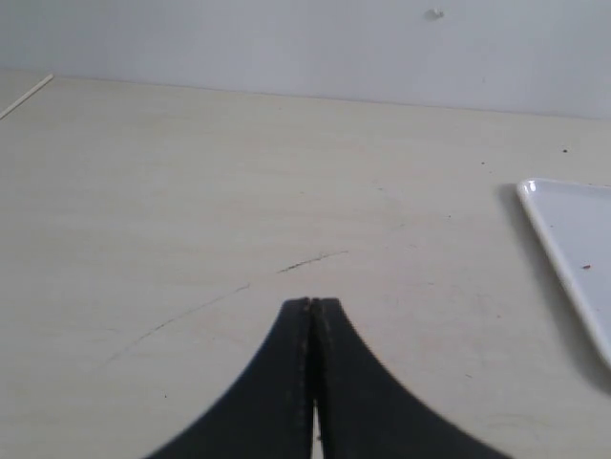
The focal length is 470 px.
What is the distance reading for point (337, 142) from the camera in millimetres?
580

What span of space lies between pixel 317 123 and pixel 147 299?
1.151ft

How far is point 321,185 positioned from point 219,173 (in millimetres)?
109

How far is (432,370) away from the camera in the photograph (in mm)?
312

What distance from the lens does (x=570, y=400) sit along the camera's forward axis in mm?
300

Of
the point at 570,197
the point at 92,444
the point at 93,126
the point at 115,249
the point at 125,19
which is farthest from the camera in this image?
the point at 125,19

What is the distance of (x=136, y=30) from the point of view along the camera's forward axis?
2.123 feet

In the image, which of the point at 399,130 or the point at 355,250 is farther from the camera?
the point at 399,130

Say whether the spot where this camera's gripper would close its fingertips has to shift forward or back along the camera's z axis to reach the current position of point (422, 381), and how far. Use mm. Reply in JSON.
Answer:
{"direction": "forward", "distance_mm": 185}

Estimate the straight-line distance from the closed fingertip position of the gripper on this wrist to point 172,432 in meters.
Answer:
0.191

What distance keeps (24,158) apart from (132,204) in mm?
151

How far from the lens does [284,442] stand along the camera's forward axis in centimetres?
6.1

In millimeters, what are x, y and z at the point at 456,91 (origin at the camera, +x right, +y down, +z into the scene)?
(221, -168, 682)

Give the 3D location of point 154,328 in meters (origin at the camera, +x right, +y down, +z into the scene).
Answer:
(-0.103, 0.083, 0.325)

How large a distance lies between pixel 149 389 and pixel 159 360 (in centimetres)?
2.1

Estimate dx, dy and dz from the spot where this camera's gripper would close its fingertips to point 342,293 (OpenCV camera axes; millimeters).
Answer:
(28, 34, 245)

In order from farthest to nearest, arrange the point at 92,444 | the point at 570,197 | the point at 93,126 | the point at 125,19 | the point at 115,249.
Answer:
1. the point at 125,19
2. the point at 93,126
3. the point at 570,197
4. the point at 115,249
5. the point at 92,444

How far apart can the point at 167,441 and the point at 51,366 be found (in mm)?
94

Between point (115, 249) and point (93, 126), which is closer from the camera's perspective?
point (115, 249)

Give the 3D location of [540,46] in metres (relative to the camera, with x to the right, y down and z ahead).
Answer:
(0.319, -0.217, 0.638)

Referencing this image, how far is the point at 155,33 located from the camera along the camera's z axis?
2.128 ft

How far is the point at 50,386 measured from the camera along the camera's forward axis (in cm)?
28.5

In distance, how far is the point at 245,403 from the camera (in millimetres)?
73

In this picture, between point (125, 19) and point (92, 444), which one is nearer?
point (92, 444)

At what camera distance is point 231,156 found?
532 millimetres

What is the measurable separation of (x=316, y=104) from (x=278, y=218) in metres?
0.283

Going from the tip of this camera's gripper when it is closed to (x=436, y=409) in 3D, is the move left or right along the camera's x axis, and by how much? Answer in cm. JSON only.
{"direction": "right", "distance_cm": 7.9}
